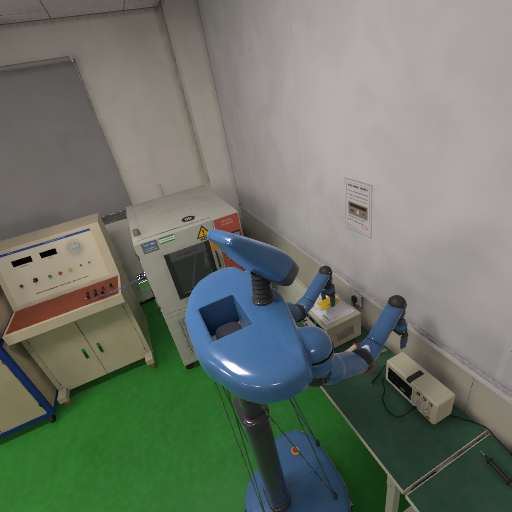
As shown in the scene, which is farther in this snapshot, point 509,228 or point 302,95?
point 302,95

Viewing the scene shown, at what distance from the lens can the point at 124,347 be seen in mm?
2833

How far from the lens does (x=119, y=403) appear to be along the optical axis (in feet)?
8.850

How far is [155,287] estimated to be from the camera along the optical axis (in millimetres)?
2366

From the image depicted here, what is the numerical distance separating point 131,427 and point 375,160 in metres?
2.650

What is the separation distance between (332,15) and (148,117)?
7.700 ft

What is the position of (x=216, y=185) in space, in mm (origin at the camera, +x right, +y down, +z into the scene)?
(-441, -788, 3386)

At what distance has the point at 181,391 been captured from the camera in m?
2.693

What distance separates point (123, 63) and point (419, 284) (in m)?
3.177

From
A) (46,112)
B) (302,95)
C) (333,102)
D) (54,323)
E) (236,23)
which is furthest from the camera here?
(46,112)

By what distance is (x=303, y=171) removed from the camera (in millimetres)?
2020

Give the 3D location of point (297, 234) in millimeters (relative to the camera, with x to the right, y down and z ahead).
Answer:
(335, -173, 2445)

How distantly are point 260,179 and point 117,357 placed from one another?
2.127m

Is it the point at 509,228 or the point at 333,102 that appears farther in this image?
the point at 333,102

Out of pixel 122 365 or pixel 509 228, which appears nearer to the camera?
pixel 509 228

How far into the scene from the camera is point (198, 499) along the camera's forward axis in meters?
1.958

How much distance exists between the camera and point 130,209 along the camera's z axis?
9.601 feet

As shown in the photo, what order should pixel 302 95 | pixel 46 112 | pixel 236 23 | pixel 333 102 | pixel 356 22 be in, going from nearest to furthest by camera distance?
1. pixel 356 22
2. pixel 333 102
3. pixel 302 95
4. pixel 236 23
5. pixel 46 112

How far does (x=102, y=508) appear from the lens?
200.9 cm

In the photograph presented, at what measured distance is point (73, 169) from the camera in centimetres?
302.8

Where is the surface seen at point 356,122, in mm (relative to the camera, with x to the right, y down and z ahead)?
(474, -630, 1430)

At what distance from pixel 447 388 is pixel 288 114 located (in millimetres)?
1743

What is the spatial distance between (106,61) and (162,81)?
511 millimetres
